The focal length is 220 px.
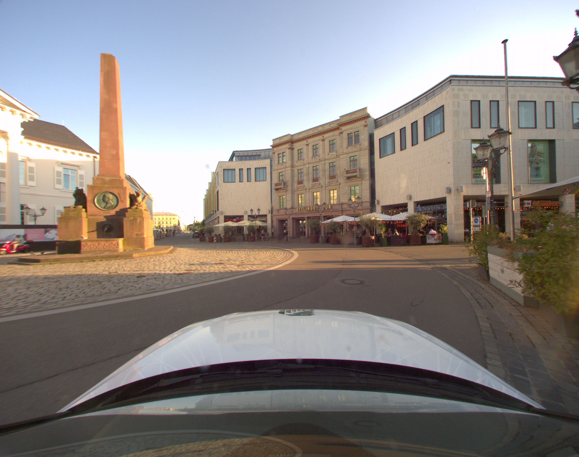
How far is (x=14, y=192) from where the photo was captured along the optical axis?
75.7 feet

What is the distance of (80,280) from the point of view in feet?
20.4

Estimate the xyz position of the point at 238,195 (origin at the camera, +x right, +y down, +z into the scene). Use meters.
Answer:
(-10.16, -5.79, 39.75)

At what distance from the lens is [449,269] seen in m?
7.90

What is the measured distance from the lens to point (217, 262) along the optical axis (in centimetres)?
932

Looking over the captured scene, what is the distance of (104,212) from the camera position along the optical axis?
11.9 metres

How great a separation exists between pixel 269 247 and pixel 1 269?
13.9m

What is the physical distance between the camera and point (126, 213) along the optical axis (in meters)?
12.0

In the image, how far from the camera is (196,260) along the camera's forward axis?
991cm

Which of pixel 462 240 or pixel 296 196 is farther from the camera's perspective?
pixel 296 196

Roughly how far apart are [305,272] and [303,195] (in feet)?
96.9

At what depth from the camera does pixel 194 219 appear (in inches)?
1676

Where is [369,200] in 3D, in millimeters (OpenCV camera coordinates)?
(10190, -3600, 29031)

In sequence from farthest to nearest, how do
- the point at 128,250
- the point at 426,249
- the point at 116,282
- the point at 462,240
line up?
the point at 426,249, the point at 128,250, the point at 462,240, the point at 116,282

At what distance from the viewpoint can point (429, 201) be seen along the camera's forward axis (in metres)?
24.5

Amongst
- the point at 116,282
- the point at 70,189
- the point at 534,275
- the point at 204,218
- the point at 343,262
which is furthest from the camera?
the point at 204,218

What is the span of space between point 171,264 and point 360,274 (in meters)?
7.40

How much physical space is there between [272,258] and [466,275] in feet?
24.7

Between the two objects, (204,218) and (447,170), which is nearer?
(447,170)

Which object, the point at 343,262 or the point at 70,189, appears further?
the point at 70,189

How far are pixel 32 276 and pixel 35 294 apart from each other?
10.1 ft

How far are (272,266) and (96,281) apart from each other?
5.31 m

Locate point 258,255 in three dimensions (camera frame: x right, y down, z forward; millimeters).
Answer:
(-1968, 1543, 12128)
